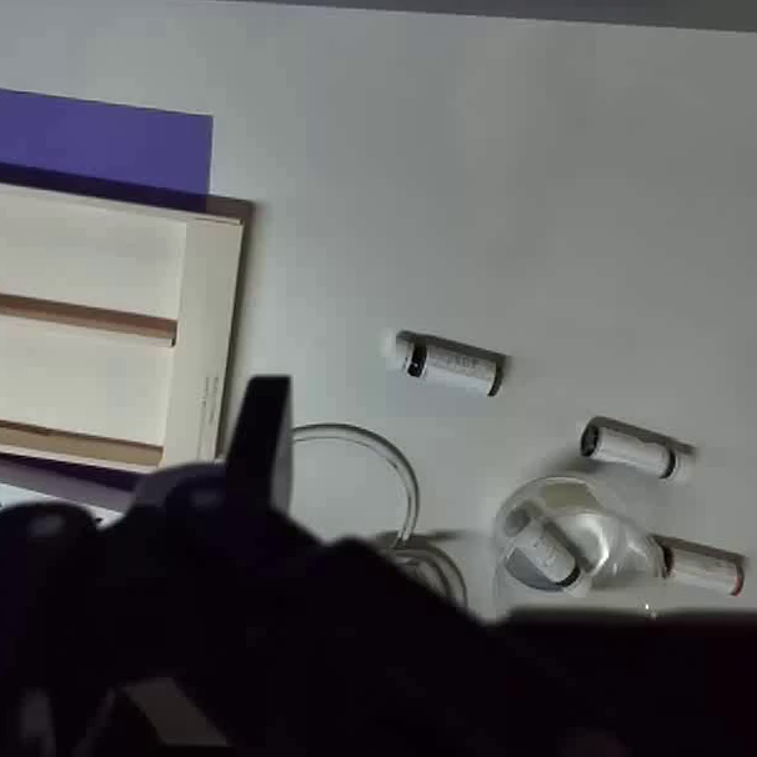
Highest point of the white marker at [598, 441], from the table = 0.019 metres.
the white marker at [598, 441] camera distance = 0.654 metres.
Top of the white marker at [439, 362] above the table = 0.018 metres.
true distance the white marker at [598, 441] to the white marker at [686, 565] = 0.122 metres.
